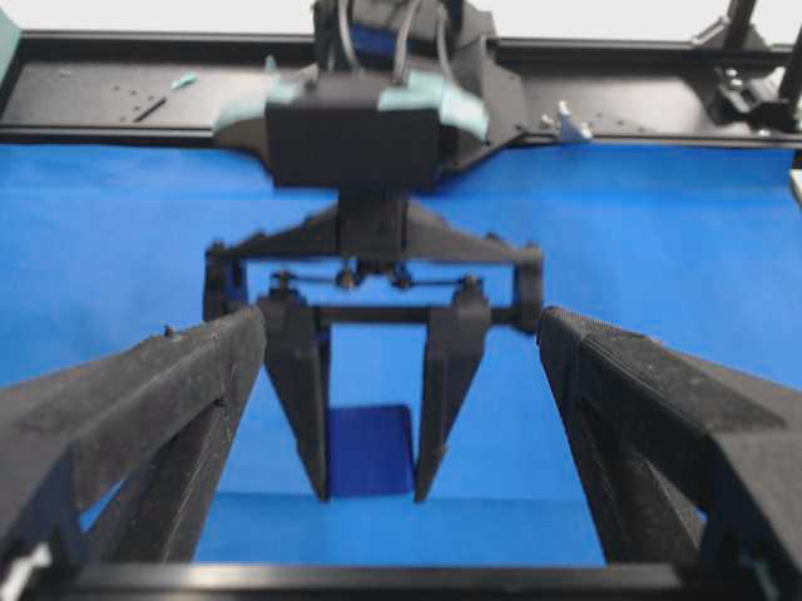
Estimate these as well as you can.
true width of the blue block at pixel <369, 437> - 3.4 cm
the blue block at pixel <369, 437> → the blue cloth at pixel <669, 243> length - 36.0 cm
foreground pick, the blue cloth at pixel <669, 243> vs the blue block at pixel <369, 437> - The blue block
